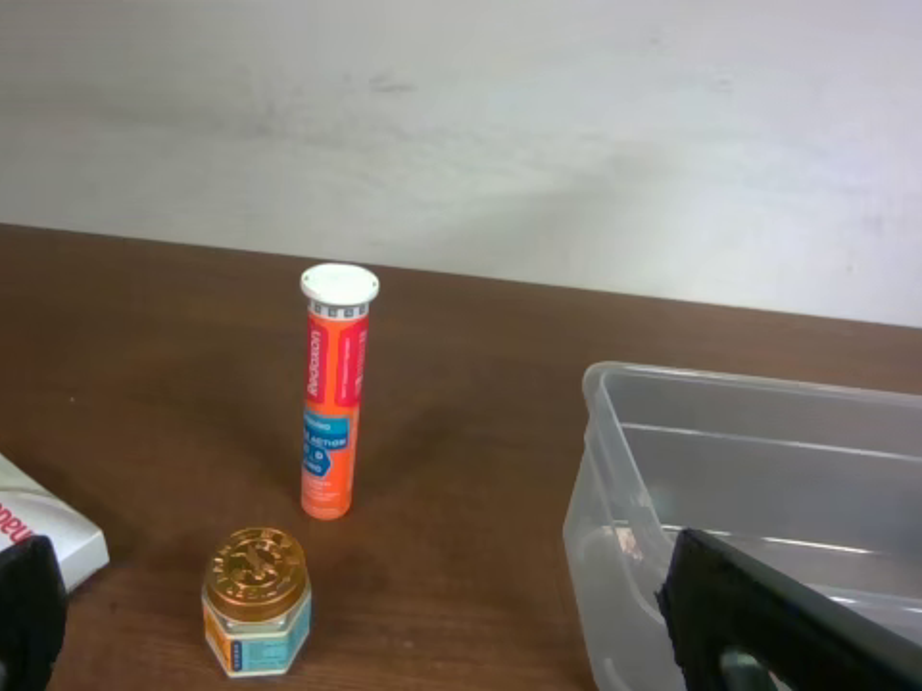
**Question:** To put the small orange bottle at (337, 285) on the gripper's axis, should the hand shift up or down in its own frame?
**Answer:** down

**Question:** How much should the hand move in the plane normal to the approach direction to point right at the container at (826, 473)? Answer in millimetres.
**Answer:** right by 235; down by 127

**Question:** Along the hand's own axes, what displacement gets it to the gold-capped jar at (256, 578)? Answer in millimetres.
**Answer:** left by 43; down by 112; forward by 104

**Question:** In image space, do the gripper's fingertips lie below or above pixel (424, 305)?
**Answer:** below

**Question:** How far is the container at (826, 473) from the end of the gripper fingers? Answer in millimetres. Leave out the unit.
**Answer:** 326

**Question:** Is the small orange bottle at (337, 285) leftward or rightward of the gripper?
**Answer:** left

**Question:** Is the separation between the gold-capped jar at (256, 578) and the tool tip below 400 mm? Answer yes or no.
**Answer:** yes

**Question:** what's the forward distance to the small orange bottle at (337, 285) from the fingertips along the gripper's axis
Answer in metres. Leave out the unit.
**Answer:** 0.190

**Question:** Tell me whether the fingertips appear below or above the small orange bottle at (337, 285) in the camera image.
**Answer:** below

